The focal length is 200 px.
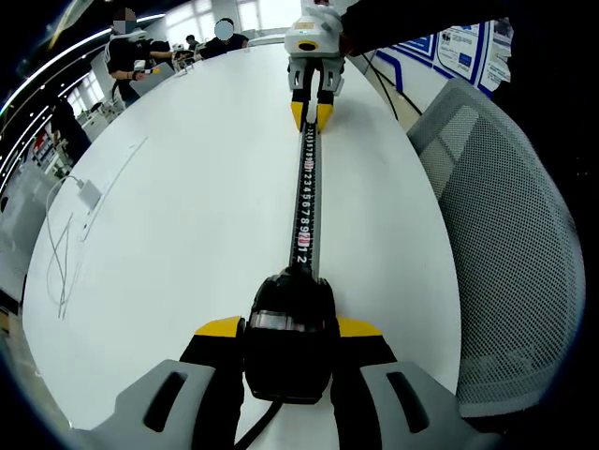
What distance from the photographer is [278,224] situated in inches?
8.28

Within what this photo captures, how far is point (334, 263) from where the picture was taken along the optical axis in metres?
0.185

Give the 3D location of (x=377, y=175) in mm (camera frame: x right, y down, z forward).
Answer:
(109, -69, 239)

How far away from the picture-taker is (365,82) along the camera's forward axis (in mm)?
435

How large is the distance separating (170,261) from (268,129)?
25.3cm

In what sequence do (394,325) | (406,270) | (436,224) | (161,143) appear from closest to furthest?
(394,325) < (406,270) < (436,224) < (161,143)

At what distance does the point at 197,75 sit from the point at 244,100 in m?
0.640

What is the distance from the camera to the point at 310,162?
249 mm

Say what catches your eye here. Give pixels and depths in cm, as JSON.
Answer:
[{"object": "boxy black tape measure", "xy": [288, 366], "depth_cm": 7.4}]

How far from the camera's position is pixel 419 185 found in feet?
0.752

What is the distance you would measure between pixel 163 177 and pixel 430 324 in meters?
0.414

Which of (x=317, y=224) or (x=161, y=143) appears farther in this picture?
(x=161, y=143)

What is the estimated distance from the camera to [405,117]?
1.783 metres

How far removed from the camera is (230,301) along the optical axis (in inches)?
6.71

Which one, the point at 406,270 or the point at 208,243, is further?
the point at 208,243

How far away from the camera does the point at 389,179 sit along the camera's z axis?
0.236m

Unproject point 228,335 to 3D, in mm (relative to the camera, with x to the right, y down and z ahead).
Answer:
(-33, 53, 84)

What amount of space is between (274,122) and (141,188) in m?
0.265
